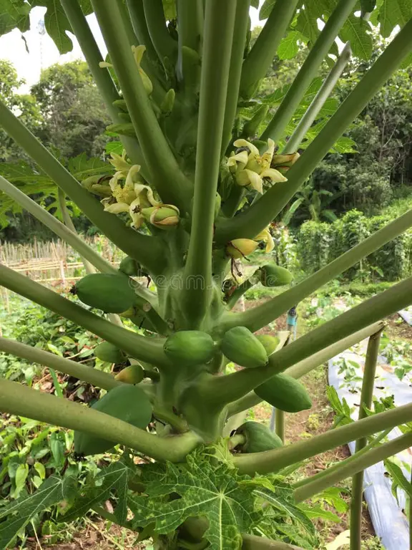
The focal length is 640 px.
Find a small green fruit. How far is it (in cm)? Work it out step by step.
Position in the image: (106, 291)
Endpoints: (73, 286), (135, 296)
Apparent size = √((135 - 73)² + (296 - 286)²) = 63 px
Actual size ≈ 7.9 cm
Distance = focal length · actual size / apparent size = 640 · 7.9 / 63 = 80.3 cm
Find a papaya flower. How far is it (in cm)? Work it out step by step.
Position in the image: (254, 165)
Endpoints: (234, 145), (277, 182)
Apparent size = √((277 - 234)² + (182 - 145)²) = 57 px
Actual size ≈ 7.1 cm
Distance = focal length · actual size / apparent size = 640 · 7.1 / 57 = 79.7 cm
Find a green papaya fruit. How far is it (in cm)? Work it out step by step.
Position in the image: (116, 408)
Endpoints: (76, 452), (144, 392)
Apparent size = √((144 - 76)² + (452 - 392)²) = 91 px
Actual size ≈ 10.7 cm
Distance = focal length · actual size / apparent size = 640 · 10.7 / 91 = 75.3 cm
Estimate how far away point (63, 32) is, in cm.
113.2
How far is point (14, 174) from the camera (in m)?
1.149
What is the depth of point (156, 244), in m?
0.814
